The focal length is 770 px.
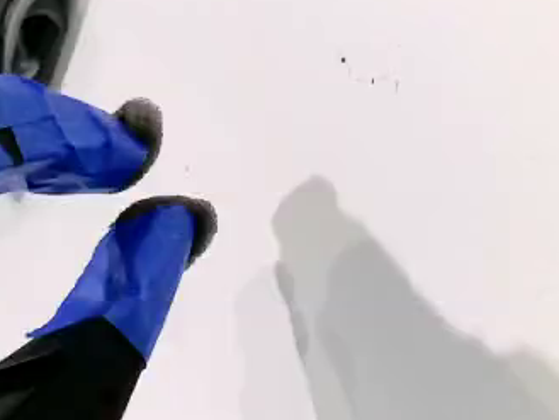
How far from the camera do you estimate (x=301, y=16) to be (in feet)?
0.548

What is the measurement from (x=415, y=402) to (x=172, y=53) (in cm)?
12.5

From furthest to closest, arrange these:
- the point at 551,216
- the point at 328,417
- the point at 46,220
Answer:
the point at 46,220
the point at 328,417
the point at 551,216

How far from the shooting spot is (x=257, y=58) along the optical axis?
180 mm

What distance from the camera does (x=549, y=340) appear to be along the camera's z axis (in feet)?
0.372

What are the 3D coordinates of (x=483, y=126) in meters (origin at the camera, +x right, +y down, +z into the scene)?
(0.033, -0.014, 0.125)

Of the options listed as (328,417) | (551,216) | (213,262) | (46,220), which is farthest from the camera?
(46,220)

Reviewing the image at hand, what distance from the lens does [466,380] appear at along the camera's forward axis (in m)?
0.125

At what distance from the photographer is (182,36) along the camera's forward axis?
8.36 inches

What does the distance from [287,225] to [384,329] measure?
0.035 meters

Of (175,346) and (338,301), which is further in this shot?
(175,346)

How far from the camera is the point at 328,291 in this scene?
0.501 feet

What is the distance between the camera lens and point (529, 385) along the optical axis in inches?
4.55

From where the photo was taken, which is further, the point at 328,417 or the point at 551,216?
the point at 328,417

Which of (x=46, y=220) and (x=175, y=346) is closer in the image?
(x=175, y=346)

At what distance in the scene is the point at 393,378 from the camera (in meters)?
0.137

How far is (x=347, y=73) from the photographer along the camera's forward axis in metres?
0.153

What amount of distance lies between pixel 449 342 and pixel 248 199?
6.5cm

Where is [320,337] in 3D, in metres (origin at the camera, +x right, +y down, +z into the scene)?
(0.008, 0.025, 0.154)

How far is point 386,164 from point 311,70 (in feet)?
0.105

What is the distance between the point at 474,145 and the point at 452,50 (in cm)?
1.8

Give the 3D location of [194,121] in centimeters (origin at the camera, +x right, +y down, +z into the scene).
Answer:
(-2.3, -2.3, 20.3)

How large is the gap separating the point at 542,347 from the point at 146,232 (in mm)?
63
